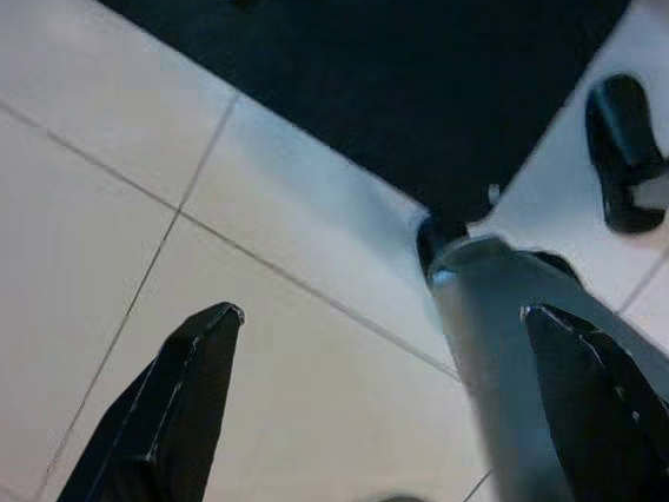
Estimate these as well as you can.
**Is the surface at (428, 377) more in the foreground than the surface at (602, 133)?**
no

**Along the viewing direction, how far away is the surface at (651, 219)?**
0.583 m

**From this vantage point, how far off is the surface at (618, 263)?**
0.617 m

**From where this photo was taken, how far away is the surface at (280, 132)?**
0.622 m

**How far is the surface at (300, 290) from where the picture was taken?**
0.673 m

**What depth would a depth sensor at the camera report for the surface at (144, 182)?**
0.660 m

